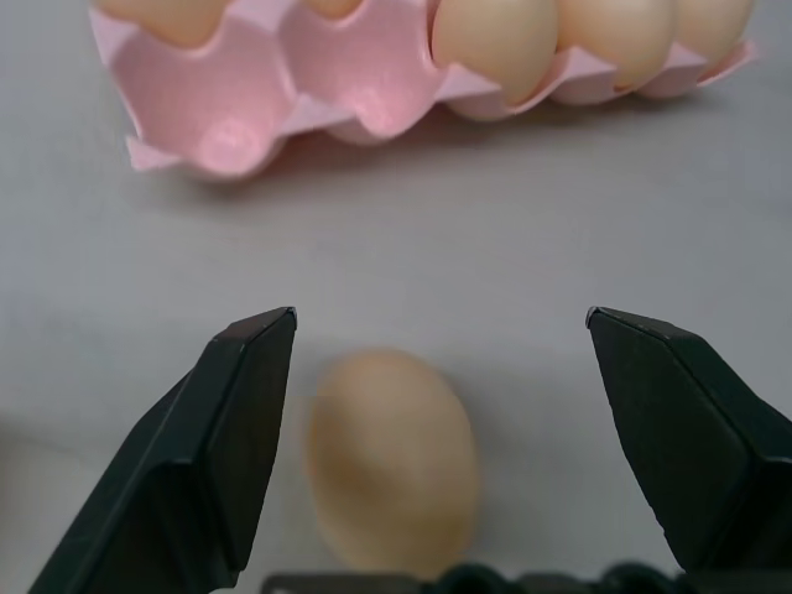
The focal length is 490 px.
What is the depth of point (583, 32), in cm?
15.8
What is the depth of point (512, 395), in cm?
12.7
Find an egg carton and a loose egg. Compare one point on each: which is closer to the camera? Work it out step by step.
Egg carton: at (236, 116), depth ≈ 14.6 cm
Loose egg: at (390, 458), depth ≈ 9.7 cm
Depths: 9.7 < 14.6
Closer: loose egg
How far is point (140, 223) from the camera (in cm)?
13.8
